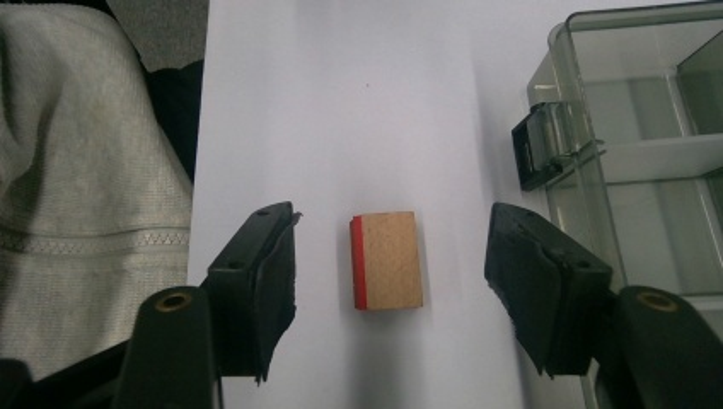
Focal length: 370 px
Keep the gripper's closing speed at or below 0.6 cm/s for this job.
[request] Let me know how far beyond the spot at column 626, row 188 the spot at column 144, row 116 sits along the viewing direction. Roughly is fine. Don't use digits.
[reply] Five centimetres
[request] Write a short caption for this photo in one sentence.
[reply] A small tan and red block sits between two black gripper fingers on a white surface.
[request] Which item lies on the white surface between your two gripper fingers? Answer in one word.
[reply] Block
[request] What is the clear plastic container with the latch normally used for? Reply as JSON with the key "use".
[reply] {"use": "storing and organizing small items"}
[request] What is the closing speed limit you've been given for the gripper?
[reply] 0.6 cm/s
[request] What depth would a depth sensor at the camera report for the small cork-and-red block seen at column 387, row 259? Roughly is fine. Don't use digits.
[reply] Fourteen centimetres
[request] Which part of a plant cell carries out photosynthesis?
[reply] The chloroplast
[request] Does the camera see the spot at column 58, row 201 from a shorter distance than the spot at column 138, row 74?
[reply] Yes
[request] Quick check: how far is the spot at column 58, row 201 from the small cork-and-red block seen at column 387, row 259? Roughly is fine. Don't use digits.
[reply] Sixteen centimetres
